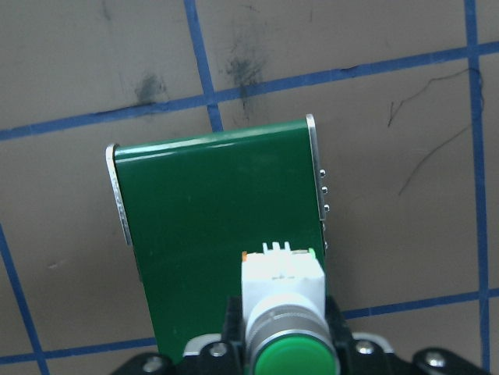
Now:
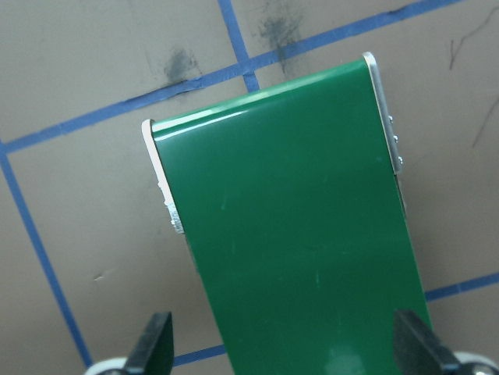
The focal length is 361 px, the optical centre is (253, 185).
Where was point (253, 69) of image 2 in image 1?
[216, 102]
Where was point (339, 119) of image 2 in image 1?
[278, 168]
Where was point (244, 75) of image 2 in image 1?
[208, 105]
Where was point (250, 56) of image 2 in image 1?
[215, 90]
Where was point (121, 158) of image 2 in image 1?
[86, 163]
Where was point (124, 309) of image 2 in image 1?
[75, 298]
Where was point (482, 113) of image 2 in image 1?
[409, 168]
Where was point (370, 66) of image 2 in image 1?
[310, 128]
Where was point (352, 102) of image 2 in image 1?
[291, 156]
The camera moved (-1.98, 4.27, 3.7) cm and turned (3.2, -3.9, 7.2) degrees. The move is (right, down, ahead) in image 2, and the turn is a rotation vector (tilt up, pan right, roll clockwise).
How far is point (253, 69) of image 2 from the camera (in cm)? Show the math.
Same point in image 1: (216, 102)
Lens distortion: small
With the camera's turn undone = (216, 102) rotated by (-3.2, 3.9, -7.2) degrees = (232, 127)
Parallax in y = 127 - 69 = 58 px
Pixels from centre = 127 - 185 = -58 px
Depth = (focal length * move down - pixels from centre * move ahead) / parallax = (361 * 4.27 - (-58) * 3.7) / 58 = (1541.47 - (-214.6)) / 58 = 1756.07 / 58 = 30.3 cm
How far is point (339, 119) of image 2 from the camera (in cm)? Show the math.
Same point in image 1: (278, 168)
Lens distortion: small
With the camera's turn undone = (278, 168) rotated by (-3.2, 3.9, -7.2) degrees = (302, 184)
Parallax in y = 184 - 119 = 65 px
Pixels from centre = 184 - 185 = -1 px
Depth = (focal length * move down - pixels from centre * move ahead) / parallax = (361 * 4.27 - (-1) * 3.7) / 65 = (1541.47 - (-3.7)) / 65 = 1545.17 / 65 = 23.8 cm
